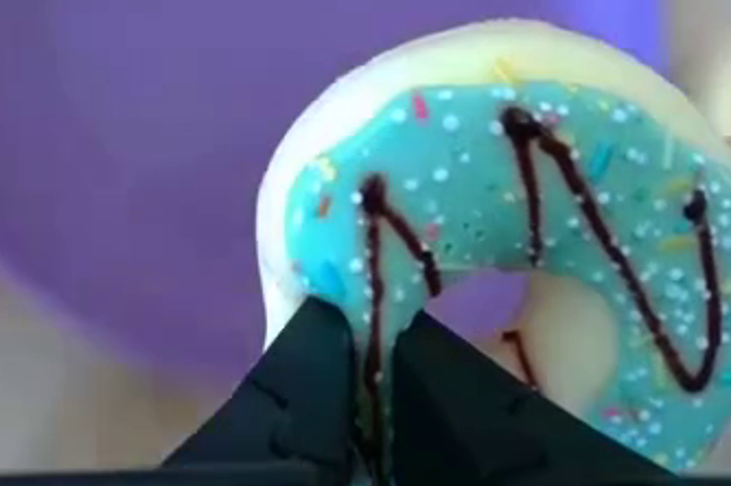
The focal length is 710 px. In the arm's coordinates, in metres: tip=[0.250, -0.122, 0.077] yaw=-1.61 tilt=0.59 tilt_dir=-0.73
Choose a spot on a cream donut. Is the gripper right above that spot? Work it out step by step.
Cream donut: pixel (504, 152)
Going straight down, the gripper lands at: (249, 309)
Error right in the image ≈ 0.009 m
Error up in the image ≈ 0.024 m
Image right, in the arm's axes = (cos(yaw), sin(yaw)) = (cos(-1.61), sin(-1.61)) = (-0.039, -0.999)
Image up, in the arm's axes = (-sin(yaw), cos(yaw)) = (0.999, -0.039)
Move = error right × image right + error up × image up = 0.009 × (-0.039, -0.999) + 0.024 × (0.999, -0.039) = (0.024, -0.010) m
New position = tip + move = (0.250, -0.122) + (0.024, -0.010) = (0.274, -0.132) m
Distance to move = √(0.024² + (-0.010)²) = 0.026 m
Lined up (within 0.02 m)? 0.026 ≥ 0.02, so no
